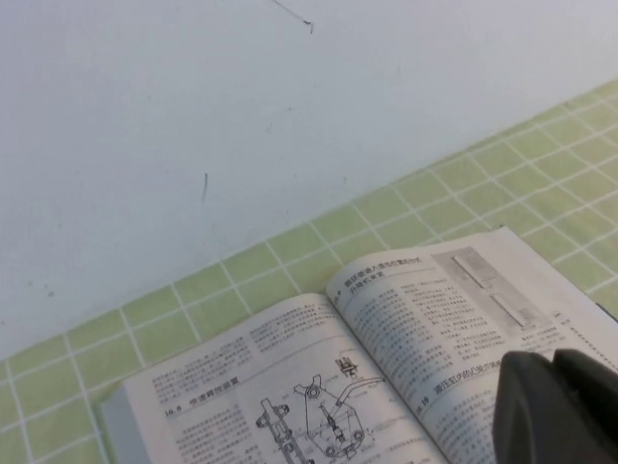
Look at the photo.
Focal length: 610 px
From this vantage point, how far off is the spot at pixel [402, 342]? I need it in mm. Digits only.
468
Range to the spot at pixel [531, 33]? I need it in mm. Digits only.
619
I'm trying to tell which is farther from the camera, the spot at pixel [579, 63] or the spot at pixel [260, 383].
spot at pixel [579, 63]
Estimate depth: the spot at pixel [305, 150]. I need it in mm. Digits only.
550
